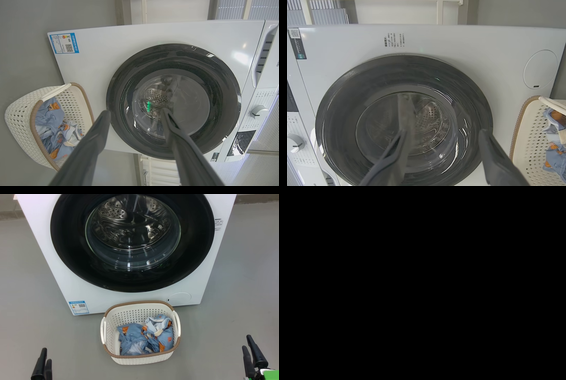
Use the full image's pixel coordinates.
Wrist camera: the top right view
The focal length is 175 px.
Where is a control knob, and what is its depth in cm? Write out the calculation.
Pixel: (293, 142)
Endpoints: (287, 134), (298, 151)
Apparent size = √((298 − 287)² + (151 − 134)²) = 20 px
Real size ≈ 5.3 cm
Distance = focal length × real size / apparent size = 175 × 5.3 / 20 = 46.4 cm
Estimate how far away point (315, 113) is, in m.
0.445
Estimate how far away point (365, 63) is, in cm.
36.0
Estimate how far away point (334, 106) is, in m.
0.391
